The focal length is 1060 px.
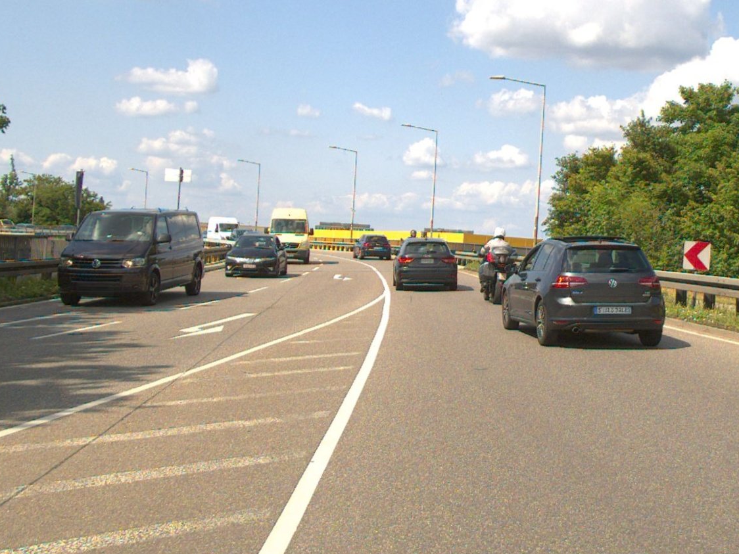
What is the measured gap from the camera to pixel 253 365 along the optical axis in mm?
12641

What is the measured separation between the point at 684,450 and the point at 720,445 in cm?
29

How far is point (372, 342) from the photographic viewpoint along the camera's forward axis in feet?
49.3

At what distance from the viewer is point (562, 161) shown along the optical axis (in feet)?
167

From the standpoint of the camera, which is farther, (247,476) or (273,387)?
(273,387)

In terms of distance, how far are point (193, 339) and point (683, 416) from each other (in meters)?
8.41

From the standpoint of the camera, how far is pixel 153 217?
932 inches

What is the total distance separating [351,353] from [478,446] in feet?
19.6

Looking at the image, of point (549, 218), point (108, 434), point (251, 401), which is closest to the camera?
point (108, 434)

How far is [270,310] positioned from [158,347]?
715 cm

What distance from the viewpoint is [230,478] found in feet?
22.3

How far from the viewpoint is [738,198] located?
34.9 m

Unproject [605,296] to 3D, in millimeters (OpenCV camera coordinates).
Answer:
(3078, 246, 13646)

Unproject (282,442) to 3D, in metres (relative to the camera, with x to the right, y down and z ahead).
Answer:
(-0.63, 1.16, 8.00)

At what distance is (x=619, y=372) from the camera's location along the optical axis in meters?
11.9

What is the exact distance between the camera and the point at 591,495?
6.25 meters

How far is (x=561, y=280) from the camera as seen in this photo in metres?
14.0

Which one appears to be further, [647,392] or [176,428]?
[647,392]

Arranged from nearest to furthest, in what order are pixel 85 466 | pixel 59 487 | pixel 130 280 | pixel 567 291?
pixel 59 487 < pixel 85 466 < pixel 567 291 < pixel 130 280

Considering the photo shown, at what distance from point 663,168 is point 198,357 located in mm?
36482

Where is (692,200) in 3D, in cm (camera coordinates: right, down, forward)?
(1350, -304, 4332)

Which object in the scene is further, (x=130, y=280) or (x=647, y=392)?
(x=130, y=280)

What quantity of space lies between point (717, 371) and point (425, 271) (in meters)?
16.5
